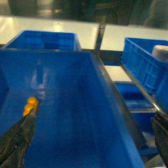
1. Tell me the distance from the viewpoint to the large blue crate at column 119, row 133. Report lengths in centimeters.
25.8 centimeters
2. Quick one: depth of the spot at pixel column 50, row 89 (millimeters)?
601 millimeters
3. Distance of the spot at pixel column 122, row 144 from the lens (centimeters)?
24.7 centimeters
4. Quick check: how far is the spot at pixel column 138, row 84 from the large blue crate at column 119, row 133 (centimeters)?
59.8 centimeters
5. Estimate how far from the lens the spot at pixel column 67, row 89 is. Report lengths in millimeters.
612 millimeters
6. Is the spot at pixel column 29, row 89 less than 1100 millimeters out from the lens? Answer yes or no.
Yes
